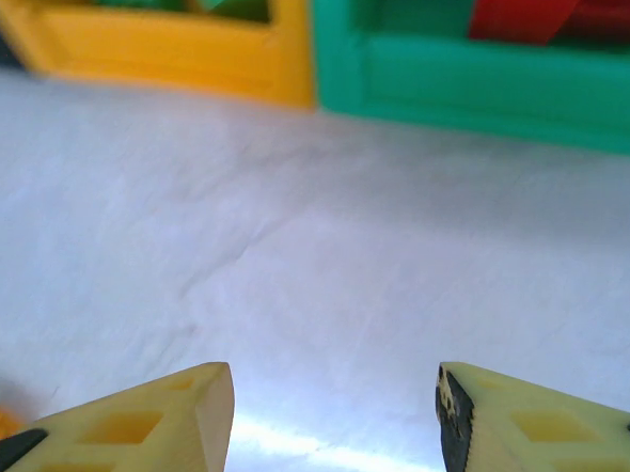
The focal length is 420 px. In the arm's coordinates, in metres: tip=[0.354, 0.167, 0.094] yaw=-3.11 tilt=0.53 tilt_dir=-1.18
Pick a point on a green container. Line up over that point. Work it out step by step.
Green container: pixel (492, 76)
Where the gripper would land: (373, 317)
Offset right in the picture: about 0.041 m
Offset up in the picture: about 0.079 m
Picture right, in the arm's axes = (cos(yaw), sin(yaw)) = (cos(-3.11), sin(-3.11)) = (-1.000, -0.032)
Picture up, in the arm's axes = (-sin(yaw), cos(yaw)) = (0.032, -1.000)
Move = offset right * picture right + offset up * picture up = 0.041 * (-1.000, -0.032) + 0.079 * (0.032, -1.000) = (-0.038, -0.080) m
Target = tip + move = (0.354, 0.167) + (-0.038, -0.080) = (0.316, 0.087) m
Distance to move = sqrt((-0.038)^2 + (-0.080)^2) = 0.089 m
Lined up before the move (within 0.02 m)? 0.089 >= 0.02, so no
